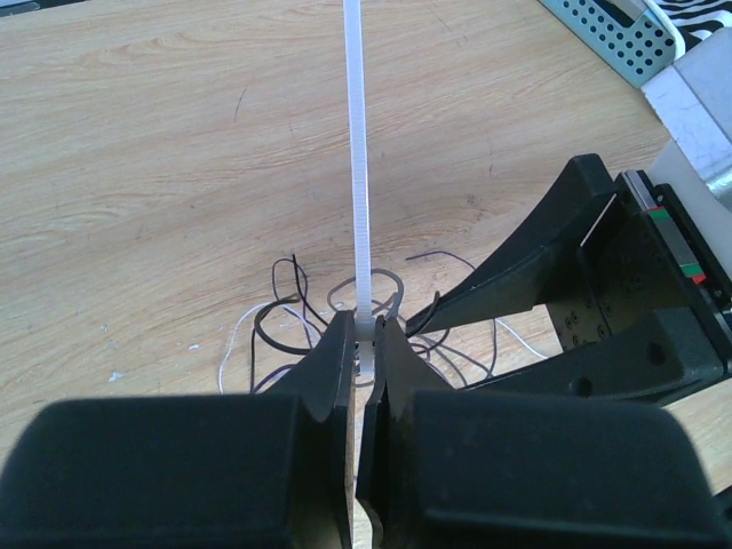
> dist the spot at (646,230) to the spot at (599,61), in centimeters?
Approx. 49.0 cm
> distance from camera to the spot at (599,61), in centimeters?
Approx. 53.9 cm
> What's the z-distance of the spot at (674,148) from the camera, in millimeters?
Approx. 159 mm
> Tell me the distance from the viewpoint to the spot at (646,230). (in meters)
Approx. 0.157 m
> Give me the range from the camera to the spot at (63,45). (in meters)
Approx. 0.448 m
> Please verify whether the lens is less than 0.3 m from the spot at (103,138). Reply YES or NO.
NO
